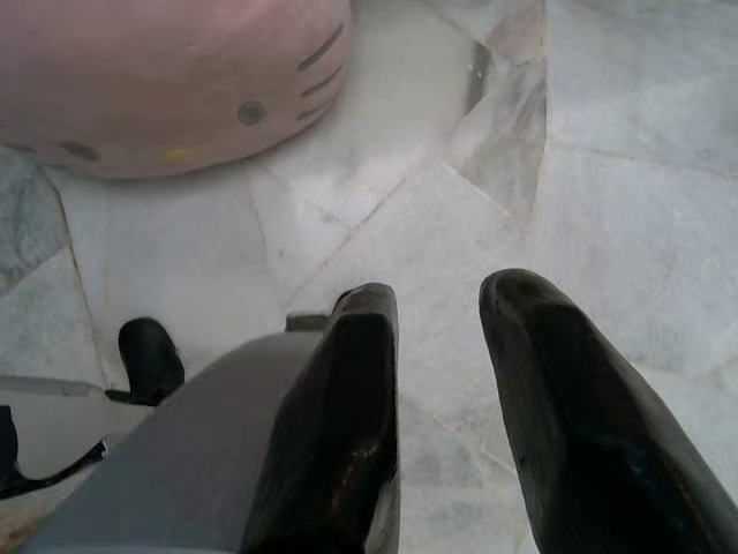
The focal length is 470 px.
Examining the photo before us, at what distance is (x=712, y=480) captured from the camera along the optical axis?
0.06 metres

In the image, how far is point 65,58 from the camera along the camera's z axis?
1.232 feet

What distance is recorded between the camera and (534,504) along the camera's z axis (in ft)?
0.23

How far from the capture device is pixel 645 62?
648 mm

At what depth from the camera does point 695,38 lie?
2.128 feet

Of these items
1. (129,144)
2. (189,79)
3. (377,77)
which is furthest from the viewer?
(377,77)

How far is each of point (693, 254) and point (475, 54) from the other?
0.42 meters

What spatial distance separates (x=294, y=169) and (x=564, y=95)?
1.280 feet

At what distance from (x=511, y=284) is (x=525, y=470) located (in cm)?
3.3

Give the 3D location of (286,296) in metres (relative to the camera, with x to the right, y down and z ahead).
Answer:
(-0.112, 0.041, 0.645)

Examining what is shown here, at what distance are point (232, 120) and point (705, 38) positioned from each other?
2.145 ft

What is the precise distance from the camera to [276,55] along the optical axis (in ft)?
1.43

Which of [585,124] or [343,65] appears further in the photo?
[585,124]

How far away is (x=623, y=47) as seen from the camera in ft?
2.12

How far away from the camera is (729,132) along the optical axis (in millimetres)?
652

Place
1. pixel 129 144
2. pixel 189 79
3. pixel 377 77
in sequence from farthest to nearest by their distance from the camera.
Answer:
pixel 377 77
pixel 129 144
pixel 189 79

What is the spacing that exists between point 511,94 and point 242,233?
1.381ft

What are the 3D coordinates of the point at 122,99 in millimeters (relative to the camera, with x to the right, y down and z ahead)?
(-222, -151, 423)

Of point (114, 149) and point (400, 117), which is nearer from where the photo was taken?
point (114, 149)

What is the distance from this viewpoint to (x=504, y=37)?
0.65 metres

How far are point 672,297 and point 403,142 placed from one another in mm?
438

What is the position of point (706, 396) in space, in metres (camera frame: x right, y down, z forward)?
(0.480, 0.185, 0.651)
